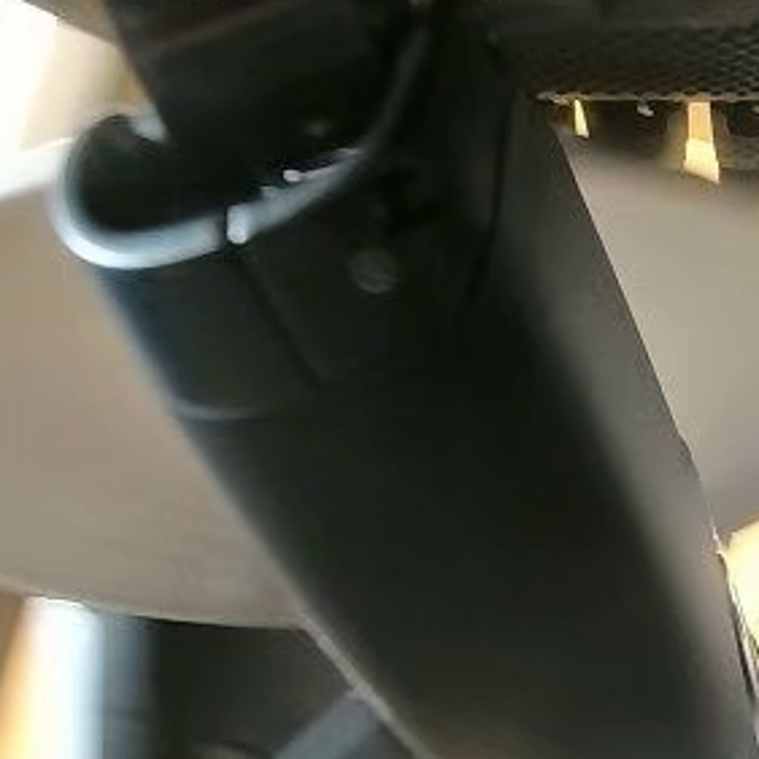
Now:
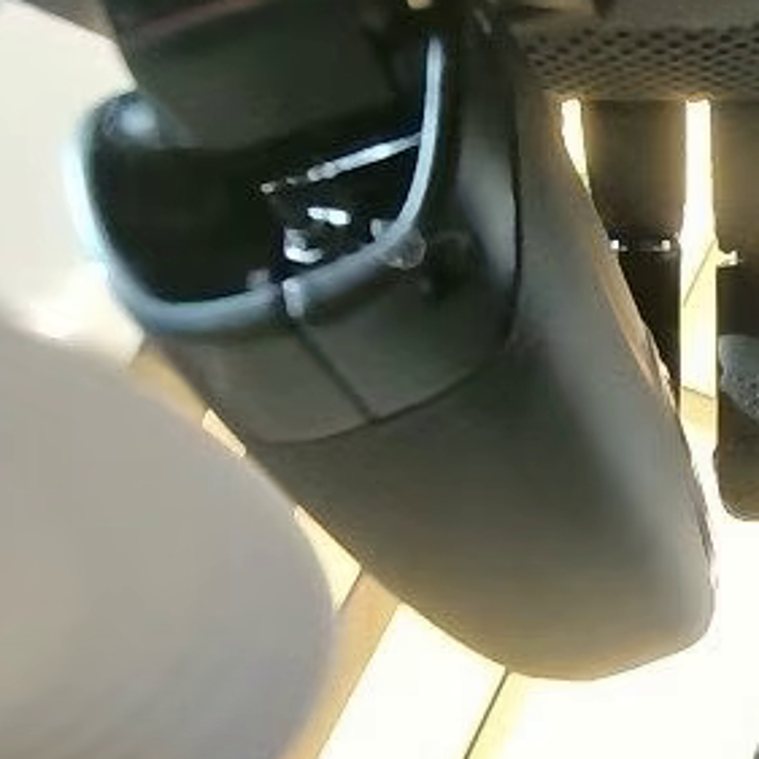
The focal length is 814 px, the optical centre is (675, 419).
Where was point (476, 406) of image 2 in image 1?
on the gripper
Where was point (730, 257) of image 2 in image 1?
moved
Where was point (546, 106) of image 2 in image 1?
on the gripper
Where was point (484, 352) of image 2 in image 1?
on the gripper
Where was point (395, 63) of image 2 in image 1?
on the gripper
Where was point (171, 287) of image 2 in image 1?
on the gripper
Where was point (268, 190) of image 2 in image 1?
on the gripper
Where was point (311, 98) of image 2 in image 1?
on the gripper
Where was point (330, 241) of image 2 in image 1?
on the gripper
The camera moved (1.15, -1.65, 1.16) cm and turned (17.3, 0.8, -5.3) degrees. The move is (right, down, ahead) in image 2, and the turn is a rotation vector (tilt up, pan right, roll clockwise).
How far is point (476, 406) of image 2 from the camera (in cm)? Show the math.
In image 1: it moves with the camera, so can't triangulate
Depth ≈ 6.2 cm
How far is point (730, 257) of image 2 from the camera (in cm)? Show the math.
In image 1: it moved, so can't triangulate
Depth ≈ 14.2 cm
